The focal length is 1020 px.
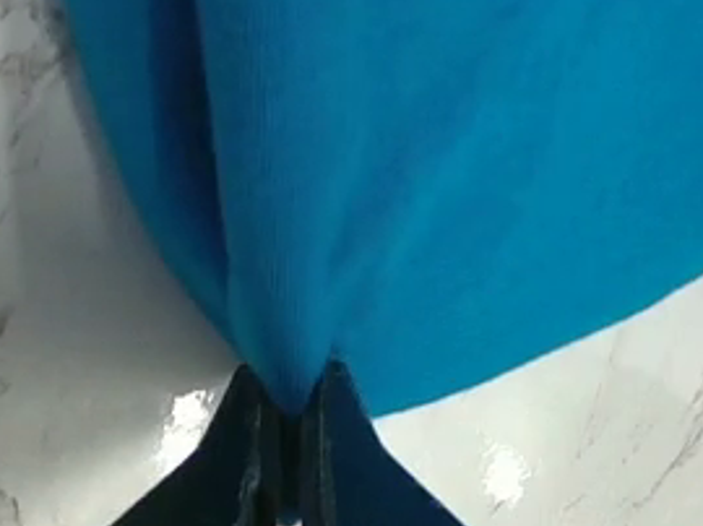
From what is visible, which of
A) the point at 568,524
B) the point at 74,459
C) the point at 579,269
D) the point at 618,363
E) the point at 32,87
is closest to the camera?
the point at 32,87

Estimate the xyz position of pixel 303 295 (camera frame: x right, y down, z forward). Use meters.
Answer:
(-0.006, 0.004, 0.135)

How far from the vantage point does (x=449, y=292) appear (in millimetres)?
167

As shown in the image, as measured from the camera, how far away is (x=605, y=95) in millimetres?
174

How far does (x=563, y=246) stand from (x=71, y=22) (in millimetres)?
105

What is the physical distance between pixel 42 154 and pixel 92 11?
0.058ft

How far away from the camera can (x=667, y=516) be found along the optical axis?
0.301 m

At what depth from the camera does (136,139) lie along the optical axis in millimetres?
119

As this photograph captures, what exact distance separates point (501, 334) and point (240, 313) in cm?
6.8

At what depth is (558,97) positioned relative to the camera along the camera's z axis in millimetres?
165

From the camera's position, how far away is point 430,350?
0.565 ft

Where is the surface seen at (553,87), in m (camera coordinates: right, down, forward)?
(0.032, -0.028, 0.163)

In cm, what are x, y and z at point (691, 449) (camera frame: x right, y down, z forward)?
(9.5, 5.2, 28.9)

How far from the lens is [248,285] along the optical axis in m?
0.131

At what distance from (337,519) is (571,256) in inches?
4.36

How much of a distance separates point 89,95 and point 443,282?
0.070 metres

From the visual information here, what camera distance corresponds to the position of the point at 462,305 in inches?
6.77

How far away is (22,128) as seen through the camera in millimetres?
112

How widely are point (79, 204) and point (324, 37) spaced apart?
0.117 feet

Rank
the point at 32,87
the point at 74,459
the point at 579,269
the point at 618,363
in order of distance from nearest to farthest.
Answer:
the point at 32,87 → the point at 74,459 → the point at 579,269 → the point at 618,363

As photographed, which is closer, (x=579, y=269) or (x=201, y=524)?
(x=201, y=524)

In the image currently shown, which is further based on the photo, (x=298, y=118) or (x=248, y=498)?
(x=298, y=118)

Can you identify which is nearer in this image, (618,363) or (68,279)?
(68,279)
